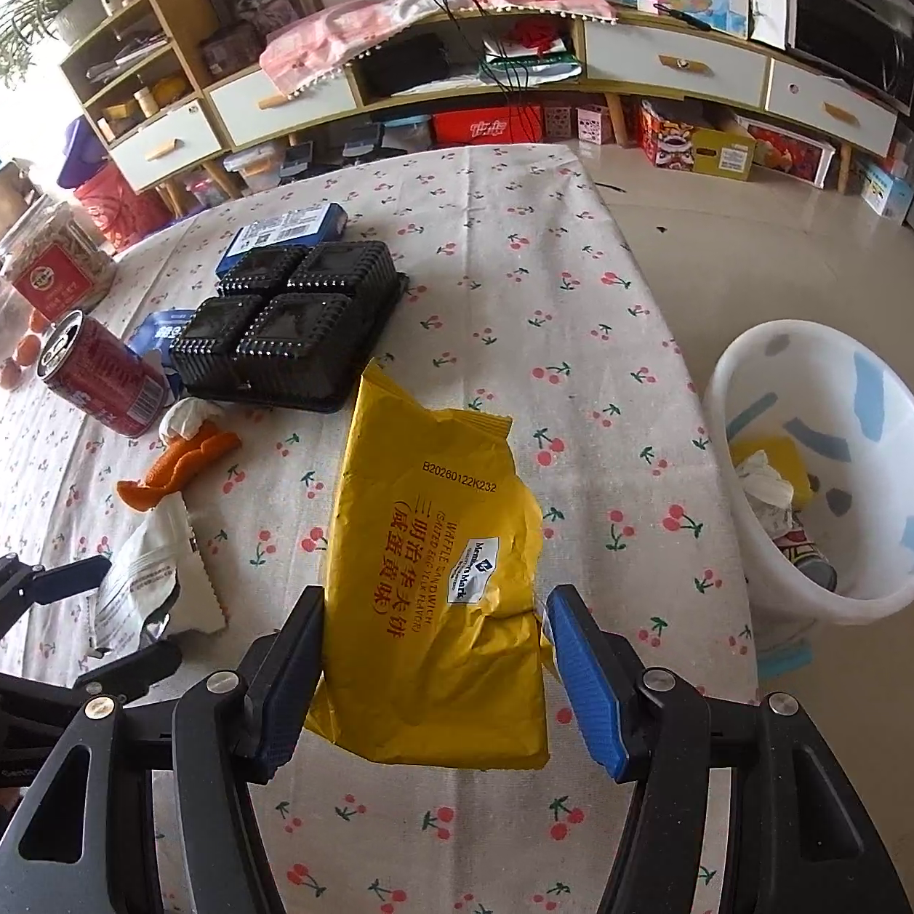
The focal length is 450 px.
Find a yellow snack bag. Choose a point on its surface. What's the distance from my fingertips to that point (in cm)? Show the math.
Where the fingertips would meet: at (445, 604), depth ≈ 12.9 cm
Yellow snack bag: at (439, 544), depth ≈ 12.3 cm
Ahead = object depth − fingertip depth = 12.3 − 12.9 = -0.6 cm
Right of the fingertips ≈ -0.2 cm
Down from the fingertips ≈ -1.9 cm
Straight-line distance = √(ahead² + right² + down²) = √((-0.6)² + (-0.2)² + (-1.9)²) = 2.0 cm
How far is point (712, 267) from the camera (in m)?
0.63
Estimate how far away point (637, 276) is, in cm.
23.3
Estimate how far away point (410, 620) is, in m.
0.11
